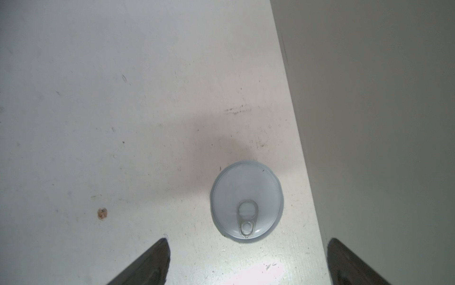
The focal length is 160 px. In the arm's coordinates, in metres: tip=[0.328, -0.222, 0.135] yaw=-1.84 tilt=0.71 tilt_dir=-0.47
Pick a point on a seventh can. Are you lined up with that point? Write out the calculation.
Seventh can: at (247, 202)
Going straight down, the gripper lands at: (233, 228)
Gap right in the image ≈ 0.014 m
Gap up in the image ≈ 0.022 m
Image right, in the arm's axes = (cos(yaw), sin(yaw)) = (cos(-1.84), sin(-1.84)) = (-0.266, -0.964)
Image up, in the arm's axes = (-sin(yaw), cos(yaw)) = (0.964, -0.266)
Move = gap right × image right + gap up × image up = 0.014 × (-0.266, -0.964) + 0.022 × (0.964, -0.266) = (0.017, -0.019) m
New position = tip + move = (0.328, -0.222) + (0.017, -0.019) = (0.345, -0.241) m
Length of the move = √(0.017² + (-0.019)²) = 0.025 m
Lined up (within 0.02 m)? 0.025 ≥ 0.02, so no
